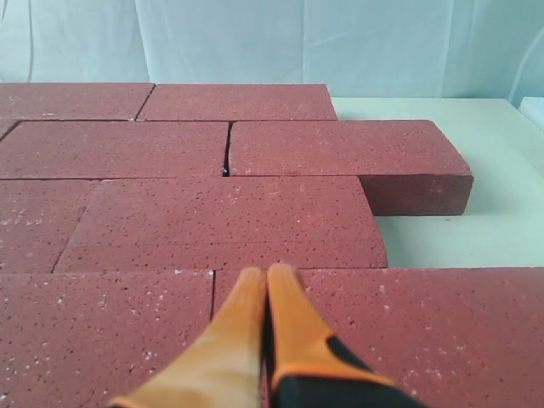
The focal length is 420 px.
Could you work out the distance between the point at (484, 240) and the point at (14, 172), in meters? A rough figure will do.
It comes to 0.44 m.
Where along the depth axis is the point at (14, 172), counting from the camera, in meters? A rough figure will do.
0.39 m from the camera.
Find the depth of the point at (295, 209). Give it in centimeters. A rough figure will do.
35 cm.
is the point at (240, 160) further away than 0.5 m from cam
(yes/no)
No
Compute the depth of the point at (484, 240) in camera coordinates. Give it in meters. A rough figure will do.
I'd say 0.40 m.
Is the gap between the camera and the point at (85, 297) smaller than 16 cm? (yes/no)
No
